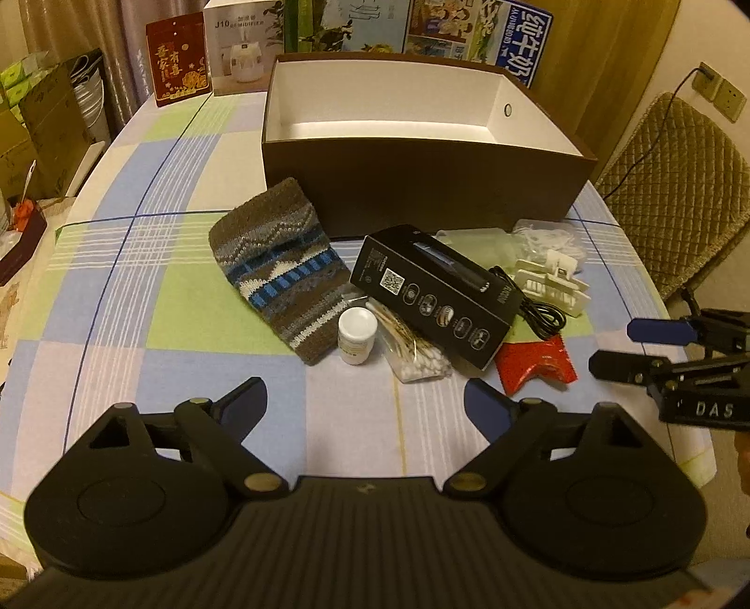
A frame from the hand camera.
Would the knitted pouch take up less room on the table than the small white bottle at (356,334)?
no

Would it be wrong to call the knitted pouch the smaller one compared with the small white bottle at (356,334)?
yes

